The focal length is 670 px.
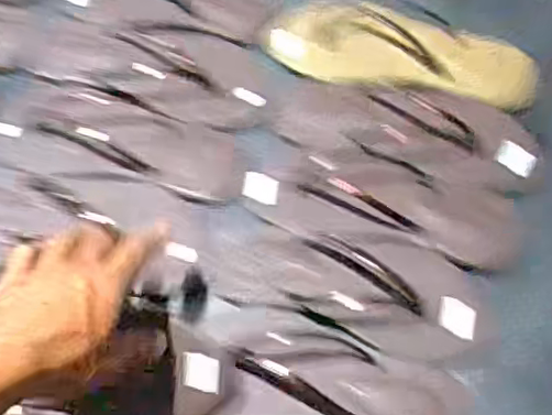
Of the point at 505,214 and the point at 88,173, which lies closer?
the point at 505,214

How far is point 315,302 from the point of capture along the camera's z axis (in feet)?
1.74

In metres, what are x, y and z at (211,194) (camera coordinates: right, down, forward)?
(-0.057, -0.012, 0.594)

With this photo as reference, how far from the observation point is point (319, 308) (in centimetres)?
52.8

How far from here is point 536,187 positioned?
0.55m

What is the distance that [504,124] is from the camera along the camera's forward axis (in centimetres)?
57.6

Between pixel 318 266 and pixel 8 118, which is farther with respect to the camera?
pixel 8 118

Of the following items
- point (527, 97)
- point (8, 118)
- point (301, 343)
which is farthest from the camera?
point (8, 118)

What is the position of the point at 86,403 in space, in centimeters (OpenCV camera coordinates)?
(-14.2, 14.6, 50.6)

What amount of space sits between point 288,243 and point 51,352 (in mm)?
245

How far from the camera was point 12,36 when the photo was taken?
27.20 inches

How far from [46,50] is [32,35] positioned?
0.03 metres

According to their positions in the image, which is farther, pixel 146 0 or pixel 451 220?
pixel 146 0

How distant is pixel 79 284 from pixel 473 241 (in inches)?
12.26

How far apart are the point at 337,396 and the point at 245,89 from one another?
300mm

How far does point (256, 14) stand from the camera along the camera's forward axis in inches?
26.40

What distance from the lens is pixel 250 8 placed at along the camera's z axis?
2.215 ft

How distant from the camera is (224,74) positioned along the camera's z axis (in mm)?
651

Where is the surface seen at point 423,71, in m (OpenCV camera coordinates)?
(0.135, -0.124, 0.609)

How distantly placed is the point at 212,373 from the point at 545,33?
0.42 meters

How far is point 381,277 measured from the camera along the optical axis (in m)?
0.52

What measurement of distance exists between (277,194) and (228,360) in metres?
0.15

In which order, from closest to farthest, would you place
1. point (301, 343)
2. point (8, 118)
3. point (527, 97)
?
point (301, 343)
point (527, 97)
point (8, 118)
